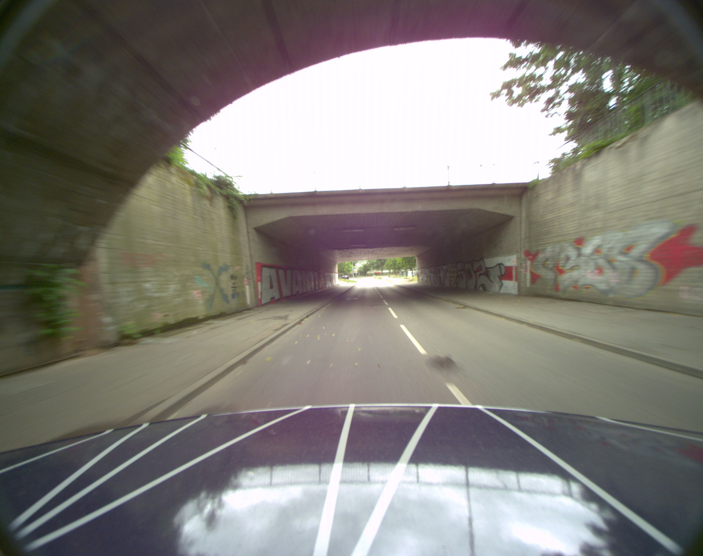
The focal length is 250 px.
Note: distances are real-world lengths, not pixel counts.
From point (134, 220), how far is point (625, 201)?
48.1 ft

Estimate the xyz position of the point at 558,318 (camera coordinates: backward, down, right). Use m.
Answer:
(-7.79, 1.19, 6.49)

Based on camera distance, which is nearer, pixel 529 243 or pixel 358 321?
pixel 358 321

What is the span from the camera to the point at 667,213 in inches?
266

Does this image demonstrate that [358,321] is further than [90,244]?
Yes

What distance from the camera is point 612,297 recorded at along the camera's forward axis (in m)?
8.29

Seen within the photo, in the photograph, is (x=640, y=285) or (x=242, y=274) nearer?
(x=640, y=285)

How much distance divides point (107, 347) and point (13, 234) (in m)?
2.87

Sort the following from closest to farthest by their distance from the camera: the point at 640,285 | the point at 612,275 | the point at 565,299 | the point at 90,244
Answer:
the point at 90,244, the point at 640,285, the point at 612,275, the point at 565,299

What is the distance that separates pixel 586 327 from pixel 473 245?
42.0 feet

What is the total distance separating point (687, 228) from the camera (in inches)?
249

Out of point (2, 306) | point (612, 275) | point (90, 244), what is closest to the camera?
point (2, 306)

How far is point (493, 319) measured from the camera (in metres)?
8.85

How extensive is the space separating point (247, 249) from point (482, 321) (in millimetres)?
11463

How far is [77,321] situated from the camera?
5054 millimetres

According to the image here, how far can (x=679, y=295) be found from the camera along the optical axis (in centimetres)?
652

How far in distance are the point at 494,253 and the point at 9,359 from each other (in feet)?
61.5

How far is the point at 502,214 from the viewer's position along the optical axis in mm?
13114

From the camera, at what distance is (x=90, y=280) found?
5.35 metres

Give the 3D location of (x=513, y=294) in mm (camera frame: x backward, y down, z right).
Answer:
(-13706, 744, 8937)

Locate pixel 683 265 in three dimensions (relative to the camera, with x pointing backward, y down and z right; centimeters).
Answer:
(-643, -40, 860)

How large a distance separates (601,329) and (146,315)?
12.0 meters

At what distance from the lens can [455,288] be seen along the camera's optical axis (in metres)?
22.3
